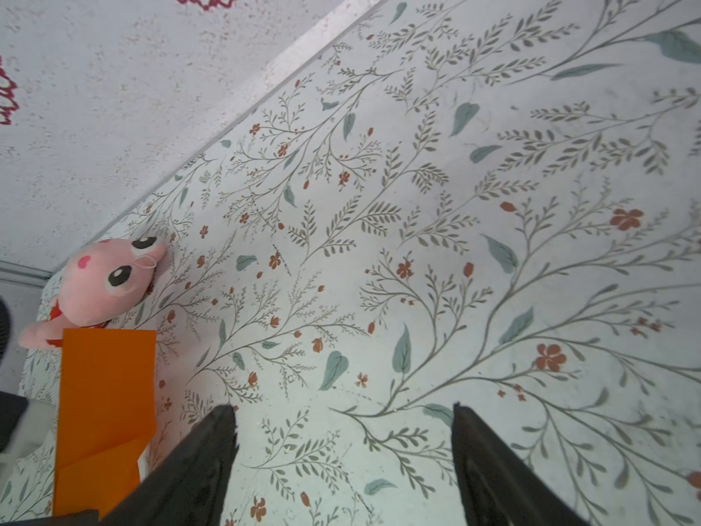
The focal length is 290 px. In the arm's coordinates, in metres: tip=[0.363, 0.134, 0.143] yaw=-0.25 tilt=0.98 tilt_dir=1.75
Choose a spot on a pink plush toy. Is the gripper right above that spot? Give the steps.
Pink plush toy: pixel (107, 276)
Going straight down, the gripper lands at: (442, 403)
Gap right in the image ≈ -0.363 m
Gap up in the image ≈ 0.126 m
Image right, in the arm's axes = (cos(yaw), sin(yaw)) = (cos(-0.25), sin(-0.25)) = (0.969, -0.247)
Image up, in the arm's axes = (-sin(yaw), cos(yaw)) = (0.247, 0.969)
Move = gap right * image right + gap up * image up = -0.363 * (0.969, -0.247) + 0.126 * (0.247, 0.969) = (-0.321, 0.212) m
Goal = tip + move = (0.363, 0.134) + (-0.321, 0.212) = (0.042, 0.346) m
Length of the move = sqrt((-0.321)^2 + 0.212^2) = 0.385 m
Lined up (within 0.02 m)? 0.385 >= 0.02, so no
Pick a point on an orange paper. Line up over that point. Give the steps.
Orange paper: pixel (107, 419)
Going straight down, the gripper lands at: (442, 403)
Gap right in the image ≈ -0.284 m
Gap up in the image ≈ -0.015 m
Image right, in the arm's axes = (cos(yaw), sin(yaw)) = (cos(-0.25), sin(-0.25)) = (0.969, -0.247)
Image up, in the arm's axes = (-sin(yaw), cos(yaw)) = (0.247, 0.969)
Move = gap right * image right + gap up * image up = -0.284 * (0.969, -0.247) + (-0.015) * (0.247, 0.969) = (-0.279, 0.056) m
Goal = tip + move = (0.363, 0.134) + (-0.279, 0.056) = (0.084, 0.190) m
Length of the move = sqrt((-0.279)^2 + 0.056^2) = 0.285 m
Lined up before the move (within 0.02 m)? 0.285 >= 0.02, so no
